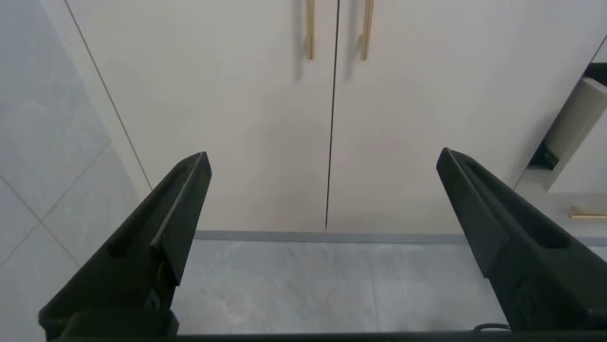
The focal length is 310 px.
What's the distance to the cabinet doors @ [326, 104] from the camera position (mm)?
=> 549
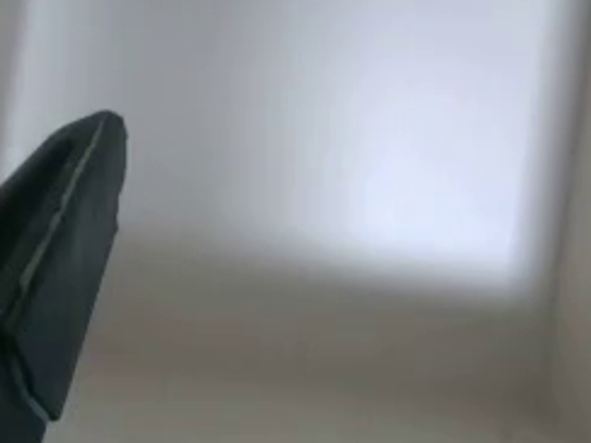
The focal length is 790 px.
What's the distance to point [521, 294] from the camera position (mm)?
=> 451
